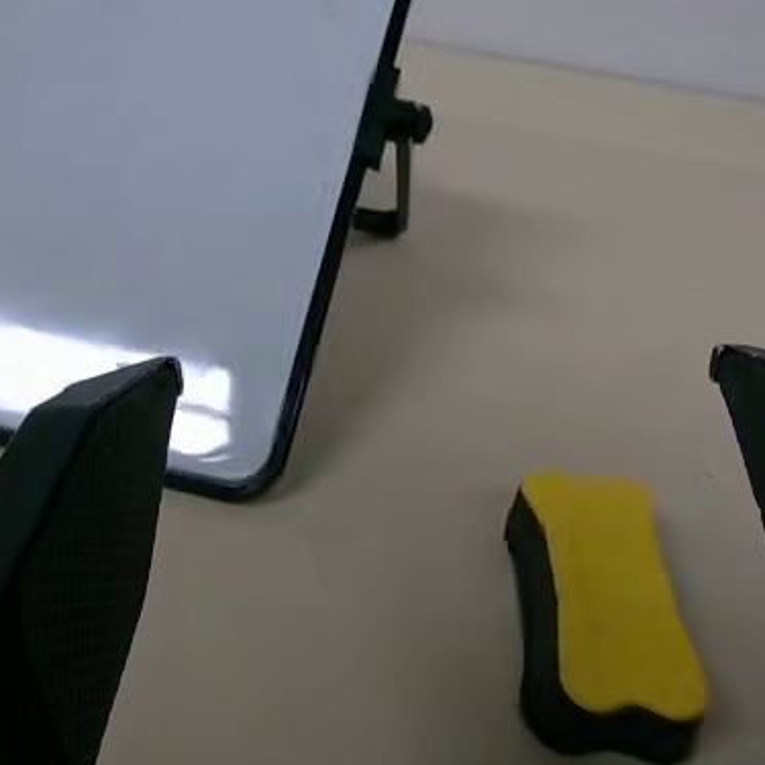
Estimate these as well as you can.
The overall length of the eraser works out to 71 millimeters.
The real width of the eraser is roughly 37 millimeters.
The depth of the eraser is 185 millimeters.
